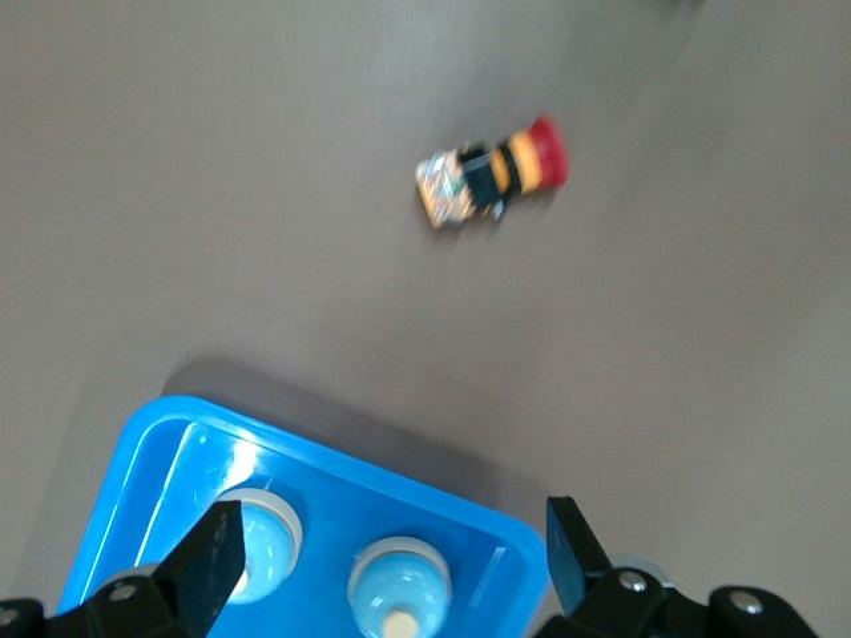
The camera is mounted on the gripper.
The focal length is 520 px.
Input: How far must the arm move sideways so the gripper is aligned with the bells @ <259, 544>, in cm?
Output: 8.0 centimetres left
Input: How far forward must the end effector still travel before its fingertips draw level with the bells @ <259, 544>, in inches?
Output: 4.3 inches
